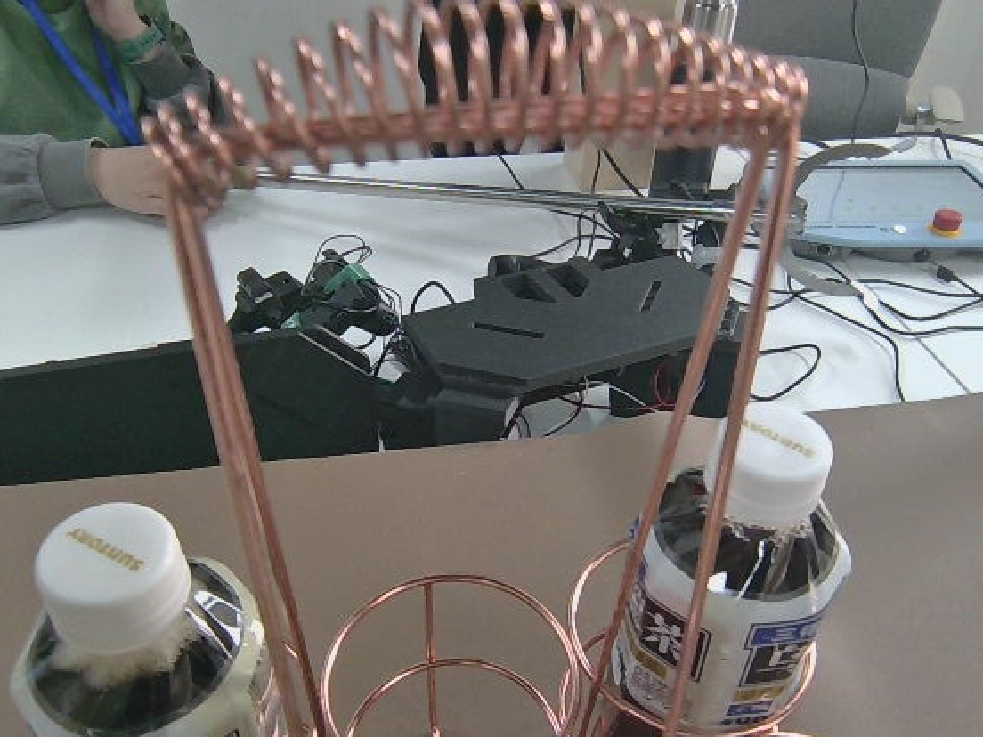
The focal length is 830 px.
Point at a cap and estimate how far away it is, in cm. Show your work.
Location: (111, 568)
Opposite edges: (88, 510), (139, 647)
Span in pixels = √((139 − 88)² + (647 − 510)²) = 146 px
True span ≈ 3.4 cm
Depth = focal length × true span ÷ span in pixels = 830 × 3.4 ÷ 146 = 19.3 cm
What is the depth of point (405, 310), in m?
0.843
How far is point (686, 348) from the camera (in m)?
0.588
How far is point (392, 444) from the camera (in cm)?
59.5
